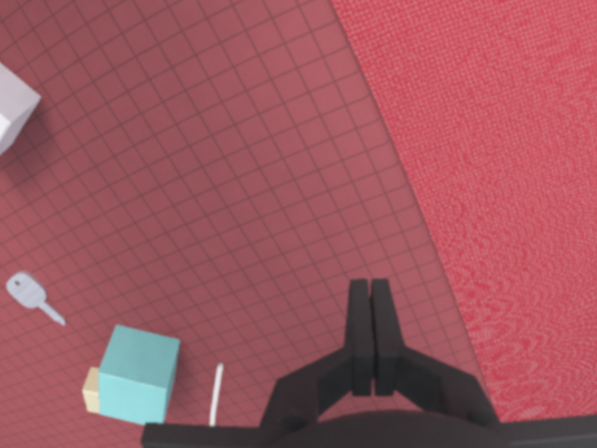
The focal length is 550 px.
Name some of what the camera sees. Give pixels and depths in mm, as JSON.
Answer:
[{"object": "block", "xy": [137, 376], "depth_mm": 288}, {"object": "key", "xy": [31, 294], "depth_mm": 302}]

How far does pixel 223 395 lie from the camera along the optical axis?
0.347 m

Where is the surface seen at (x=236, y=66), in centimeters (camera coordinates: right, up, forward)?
(-2.7, 6.8, 22.9)

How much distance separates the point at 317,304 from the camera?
0.985 ft

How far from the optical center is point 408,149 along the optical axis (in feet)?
3.554

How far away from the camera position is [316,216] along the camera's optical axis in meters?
0.269

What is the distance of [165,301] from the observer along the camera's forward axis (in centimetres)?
30.3

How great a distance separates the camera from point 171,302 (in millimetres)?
303

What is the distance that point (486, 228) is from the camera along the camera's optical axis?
46.37 inches

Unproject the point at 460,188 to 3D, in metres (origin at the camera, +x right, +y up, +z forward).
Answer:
(0.342, 0.077, 1.126)

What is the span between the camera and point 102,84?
23.4 cm
